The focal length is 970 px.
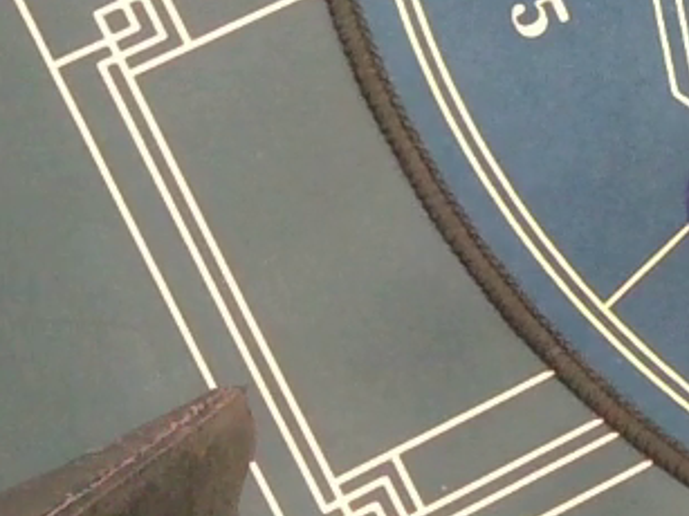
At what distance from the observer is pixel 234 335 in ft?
1.014

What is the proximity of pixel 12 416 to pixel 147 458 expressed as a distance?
213mm

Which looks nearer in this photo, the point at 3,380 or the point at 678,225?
the point at 678,225

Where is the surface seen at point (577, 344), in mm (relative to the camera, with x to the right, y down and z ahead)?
(71, 27, 291)

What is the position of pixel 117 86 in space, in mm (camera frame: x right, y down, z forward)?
(-65, -52, 315)

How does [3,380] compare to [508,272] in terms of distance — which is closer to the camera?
[508,272]

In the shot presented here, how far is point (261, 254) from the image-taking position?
30.8 cm

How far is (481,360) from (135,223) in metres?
0.112

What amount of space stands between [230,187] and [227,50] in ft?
0.137

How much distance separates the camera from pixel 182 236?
0.312m

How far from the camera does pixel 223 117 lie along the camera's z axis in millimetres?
310

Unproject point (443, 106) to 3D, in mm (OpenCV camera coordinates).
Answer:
(31, -46, 297)

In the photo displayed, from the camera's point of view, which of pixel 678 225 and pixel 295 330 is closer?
pixel 678 225

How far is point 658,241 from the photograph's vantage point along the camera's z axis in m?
0.287

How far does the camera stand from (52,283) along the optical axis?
0.317 metres

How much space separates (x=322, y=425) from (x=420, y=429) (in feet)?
0.098

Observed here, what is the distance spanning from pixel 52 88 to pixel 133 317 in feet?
0.238

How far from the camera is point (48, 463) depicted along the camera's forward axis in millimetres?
317

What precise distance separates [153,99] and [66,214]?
43mm

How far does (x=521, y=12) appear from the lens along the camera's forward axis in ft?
0.965

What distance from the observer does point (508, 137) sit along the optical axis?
0.966 ft
